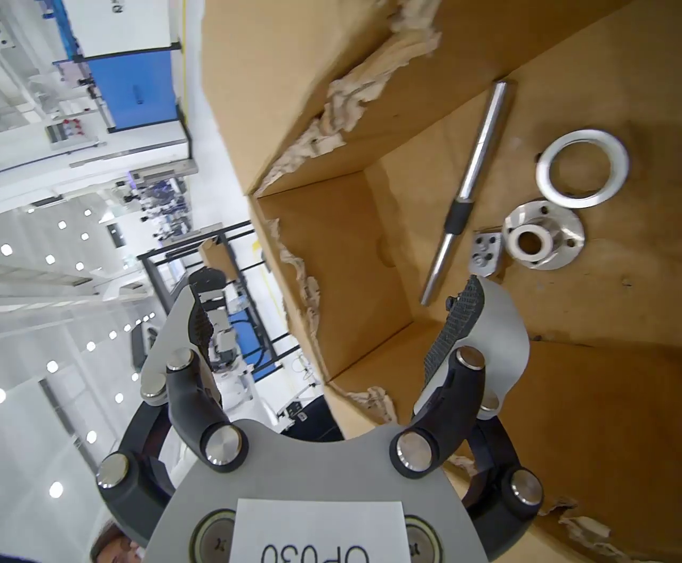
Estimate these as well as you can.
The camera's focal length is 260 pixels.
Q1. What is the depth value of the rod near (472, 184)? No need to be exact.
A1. 9 in.

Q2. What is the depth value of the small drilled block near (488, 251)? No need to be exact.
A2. 9 in.

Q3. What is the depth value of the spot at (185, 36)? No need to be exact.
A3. 89 in.

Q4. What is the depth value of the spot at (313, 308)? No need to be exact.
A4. 12 in.

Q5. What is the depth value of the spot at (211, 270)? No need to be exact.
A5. 15 in.

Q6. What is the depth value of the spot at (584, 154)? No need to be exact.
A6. 6 in.

